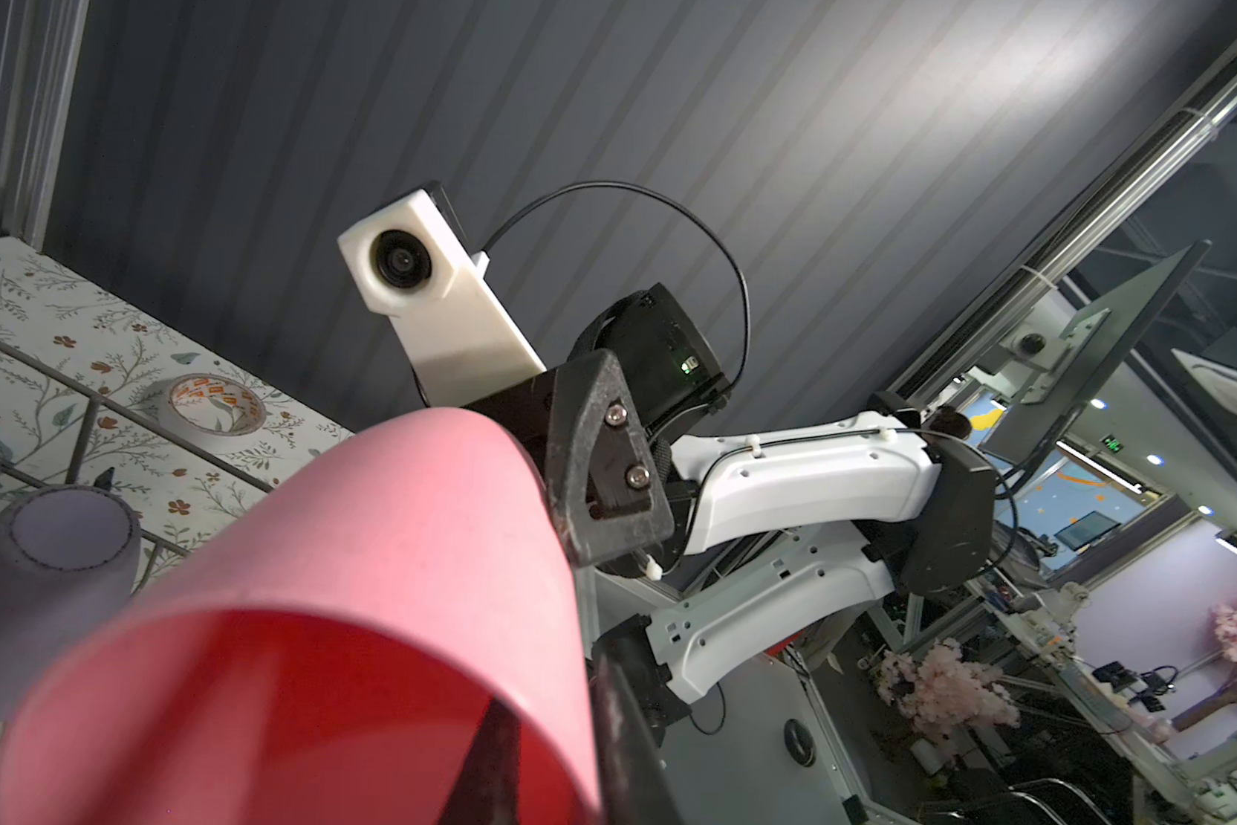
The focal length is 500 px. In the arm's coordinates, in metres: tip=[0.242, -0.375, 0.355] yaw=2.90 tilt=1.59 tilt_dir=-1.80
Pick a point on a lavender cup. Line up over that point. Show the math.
Lavender cup: pixel (39, 581)
Going straight down, the gripper lands: below the image
Error right in the image ~ -0.156 m
Error up in the image ~ 0.110 m
Image right, in the arm's axes = (cos(yaw), sin(yaw)) = (cos(2.90), sin(2.90)) = (-0.971, 0.239)
Image up, in the arm's axes = (-sin(yaw), cos(yaw)) = (-0.239, -0.971)
Move = error right * image right + error up * image up = -0.156 * (-0.971, 0.239) + 0.110 * (-0.239, -0.971) = (0.125, -0.144) m
New position = tip + move = (0.242, -0.375) + (0.125, -0.144) = (0.367, -0.519) m
Distance to move = sqrt(0.125**2 + (-0.144)**2) = 0.191 m
Lined up before moving (within 0.02 m)? 0.191 >= 0.02, so no
